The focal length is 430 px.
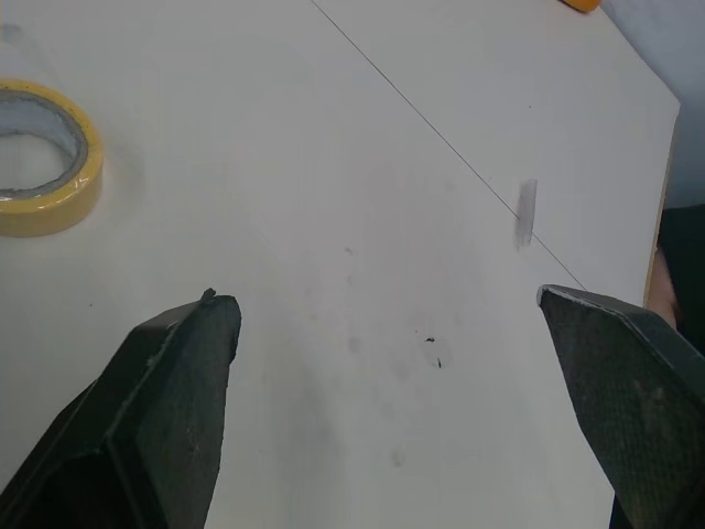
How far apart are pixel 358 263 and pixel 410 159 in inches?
3.27

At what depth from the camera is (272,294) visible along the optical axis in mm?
175

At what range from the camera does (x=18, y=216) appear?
131mm

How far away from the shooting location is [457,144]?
280mm

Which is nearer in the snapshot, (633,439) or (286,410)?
(633,439)

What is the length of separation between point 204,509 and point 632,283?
35.6cm

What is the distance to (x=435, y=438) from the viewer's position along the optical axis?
0.188 m

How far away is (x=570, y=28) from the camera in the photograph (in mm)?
468

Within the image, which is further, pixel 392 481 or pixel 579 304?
pixel 392 481

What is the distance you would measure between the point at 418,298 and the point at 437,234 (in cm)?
4.4

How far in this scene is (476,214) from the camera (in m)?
0.263

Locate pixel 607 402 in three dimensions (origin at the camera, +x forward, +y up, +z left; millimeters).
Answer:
(74, -24, -44)

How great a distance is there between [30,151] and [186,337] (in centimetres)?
12.1

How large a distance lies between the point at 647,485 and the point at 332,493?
116 millimetres

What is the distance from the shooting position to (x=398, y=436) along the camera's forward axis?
18.0 centimetres

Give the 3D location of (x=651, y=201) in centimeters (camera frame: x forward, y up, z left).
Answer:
(41.3, 6.1, -28.7)

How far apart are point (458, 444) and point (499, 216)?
0.145 meters

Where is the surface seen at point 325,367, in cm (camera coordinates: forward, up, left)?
(17.5, -4.1, 1.1)

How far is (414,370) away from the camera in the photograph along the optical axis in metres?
0.196

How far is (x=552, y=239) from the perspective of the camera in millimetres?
296

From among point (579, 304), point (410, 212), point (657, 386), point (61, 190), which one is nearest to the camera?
point (657, 386)

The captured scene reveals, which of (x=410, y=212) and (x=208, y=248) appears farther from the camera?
(x=410, y=212)

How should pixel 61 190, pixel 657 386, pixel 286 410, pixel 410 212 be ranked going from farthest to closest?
pixel 410 212 → pixel 286 410 → pixel 61 190 → pixel 657 386
